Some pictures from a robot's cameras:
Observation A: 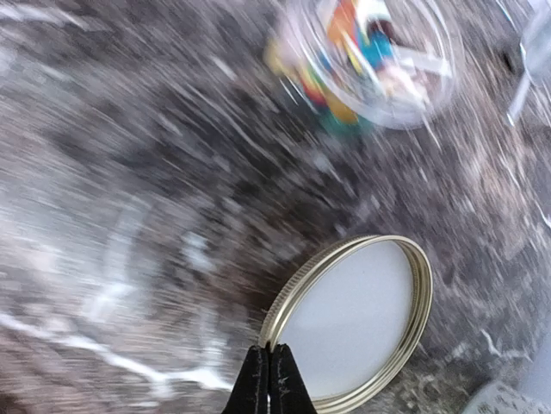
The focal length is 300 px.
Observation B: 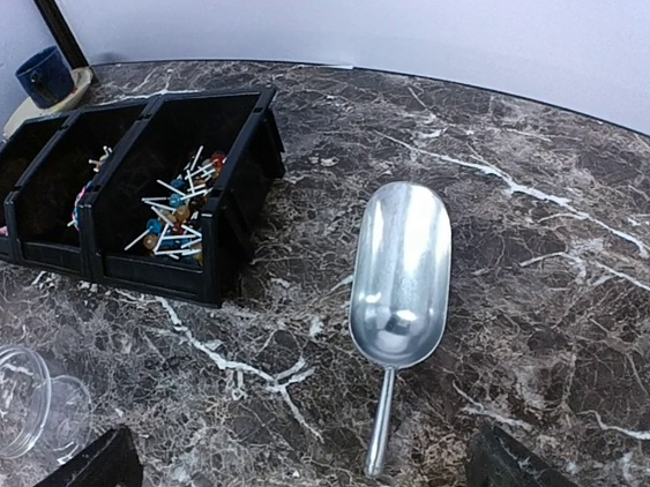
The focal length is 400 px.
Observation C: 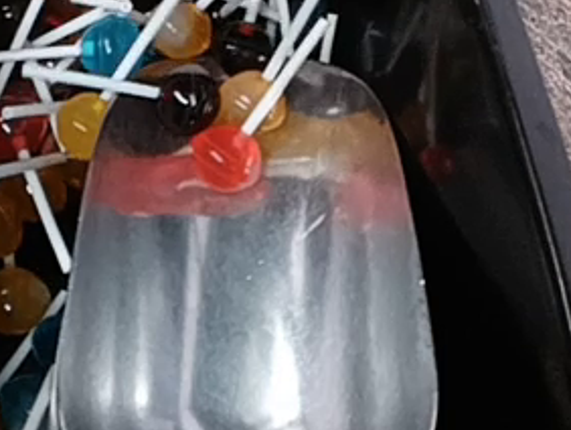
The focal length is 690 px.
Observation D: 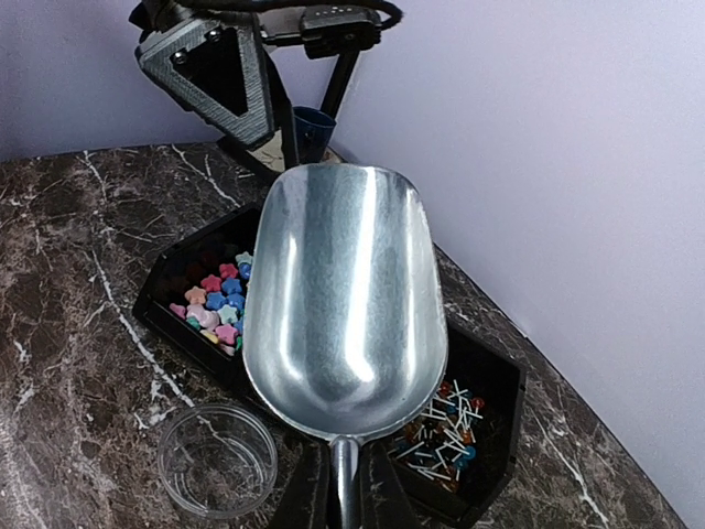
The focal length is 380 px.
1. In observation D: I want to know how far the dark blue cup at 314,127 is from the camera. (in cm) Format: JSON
{"estimate_cm": 62.8}
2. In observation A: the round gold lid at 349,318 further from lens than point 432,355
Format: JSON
{"estimate": false}
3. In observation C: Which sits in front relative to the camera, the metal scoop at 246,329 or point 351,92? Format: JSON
{"estimate": "metal scoop at 246,329"}
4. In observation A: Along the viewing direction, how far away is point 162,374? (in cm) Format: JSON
{"estimate_cm": 13.3}
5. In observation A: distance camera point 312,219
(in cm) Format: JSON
{"estimate_cm": 15.3}
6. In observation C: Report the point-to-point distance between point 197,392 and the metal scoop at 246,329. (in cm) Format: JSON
{"estimate_cm": 1.3}
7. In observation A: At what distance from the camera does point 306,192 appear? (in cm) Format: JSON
{"estimate_cm": 15.2}
